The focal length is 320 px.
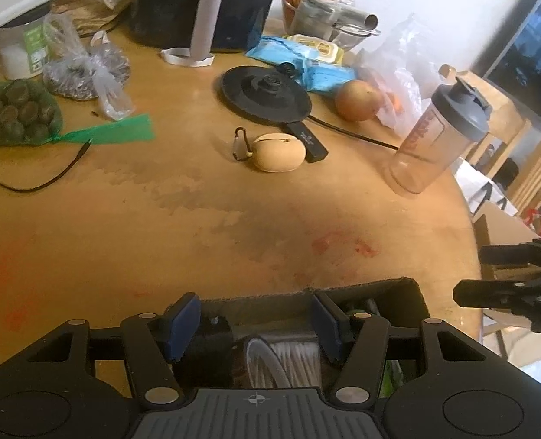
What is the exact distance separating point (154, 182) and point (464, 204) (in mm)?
494

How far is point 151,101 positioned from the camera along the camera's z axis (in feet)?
1.255

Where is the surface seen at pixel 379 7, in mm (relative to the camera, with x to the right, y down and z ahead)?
(327, -617, 742)

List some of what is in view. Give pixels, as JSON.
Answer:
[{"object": "green net bag", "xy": [16, 115]}]

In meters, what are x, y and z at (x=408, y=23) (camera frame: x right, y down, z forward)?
(0.256, -0.357, 0.462)

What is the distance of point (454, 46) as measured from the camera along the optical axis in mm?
859

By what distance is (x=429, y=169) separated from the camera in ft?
1.257

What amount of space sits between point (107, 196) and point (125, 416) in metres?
0.282

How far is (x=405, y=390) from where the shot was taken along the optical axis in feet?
0.190

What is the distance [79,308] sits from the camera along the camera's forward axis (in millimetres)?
224

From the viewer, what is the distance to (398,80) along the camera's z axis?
45.3 cm

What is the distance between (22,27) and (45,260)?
32.6 centimetres

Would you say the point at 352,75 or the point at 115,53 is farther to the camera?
the point at 352,75

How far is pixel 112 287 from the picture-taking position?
0.801 feet

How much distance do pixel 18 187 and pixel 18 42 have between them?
0.231 metres

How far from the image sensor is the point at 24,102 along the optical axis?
10.58 inches

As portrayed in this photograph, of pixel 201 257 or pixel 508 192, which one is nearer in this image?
pixel 201 257

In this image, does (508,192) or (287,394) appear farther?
(508,192)
